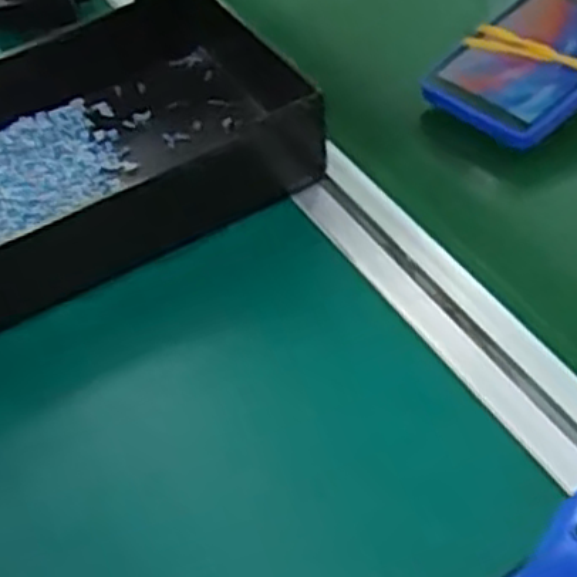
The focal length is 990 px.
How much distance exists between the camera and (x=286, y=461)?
44.6 cm

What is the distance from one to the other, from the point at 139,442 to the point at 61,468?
0.120 feet

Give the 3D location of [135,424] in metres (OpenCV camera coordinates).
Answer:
(-0.070, 0.062, 0.449)

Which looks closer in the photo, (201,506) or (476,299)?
(201,506)

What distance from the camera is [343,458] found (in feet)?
1.465

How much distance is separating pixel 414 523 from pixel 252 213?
7.39 inches

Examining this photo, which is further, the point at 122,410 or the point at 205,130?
the point at 205,130

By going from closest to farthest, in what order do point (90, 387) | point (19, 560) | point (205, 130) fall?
point (19, 560) < point (90, 387) < point (205, 130)

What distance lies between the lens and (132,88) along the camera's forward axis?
0.610 m

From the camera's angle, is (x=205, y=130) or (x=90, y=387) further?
(x=205, y=130)

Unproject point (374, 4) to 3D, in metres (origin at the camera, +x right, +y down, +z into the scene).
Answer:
(0.132, -0.437, 1.556)

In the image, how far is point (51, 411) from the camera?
444 millimetres

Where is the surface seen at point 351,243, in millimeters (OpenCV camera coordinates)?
(32, -22, 503)

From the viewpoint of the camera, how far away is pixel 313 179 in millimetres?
539

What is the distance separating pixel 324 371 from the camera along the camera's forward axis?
468 millimetres

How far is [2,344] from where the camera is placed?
18.97 inches

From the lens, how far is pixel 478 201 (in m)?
0.575

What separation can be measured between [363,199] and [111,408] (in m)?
0.180

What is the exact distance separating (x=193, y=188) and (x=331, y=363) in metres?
0.113

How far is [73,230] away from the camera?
473mm

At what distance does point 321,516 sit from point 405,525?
3.7cm

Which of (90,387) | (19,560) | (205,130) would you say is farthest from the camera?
(205,130)

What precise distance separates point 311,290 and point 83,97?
20.8cm
